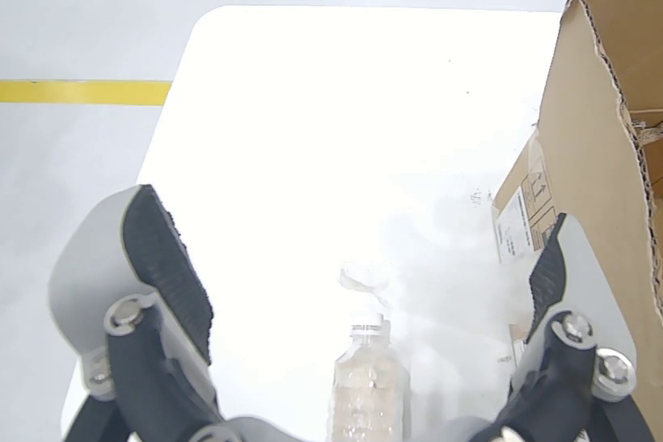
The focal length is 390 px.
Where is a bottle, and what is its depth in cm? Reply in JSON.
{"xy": [369, 381], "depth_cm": 32.8}
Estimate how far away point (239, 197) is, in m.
0.439
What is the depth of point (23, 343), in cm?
98.9
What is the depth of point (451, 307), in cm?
38.2
